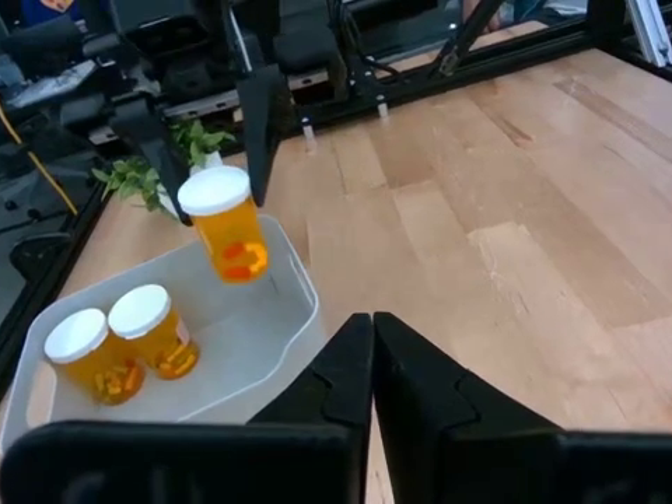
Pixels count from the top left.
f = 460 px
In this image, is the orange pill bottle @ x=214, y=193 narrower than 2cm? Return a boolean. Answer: False
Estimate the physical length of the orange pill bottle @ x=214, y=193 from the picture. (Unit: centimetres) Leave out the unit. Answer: 7.7
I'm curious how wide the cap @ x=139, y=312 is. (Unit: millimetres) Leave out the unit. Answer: 46
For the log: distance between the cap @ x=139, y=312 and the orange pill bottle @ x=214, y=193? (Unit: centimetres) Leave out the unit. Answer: 11.4
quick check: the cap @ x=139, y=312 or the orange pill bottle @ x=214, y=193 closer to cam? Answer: orange pill bottle
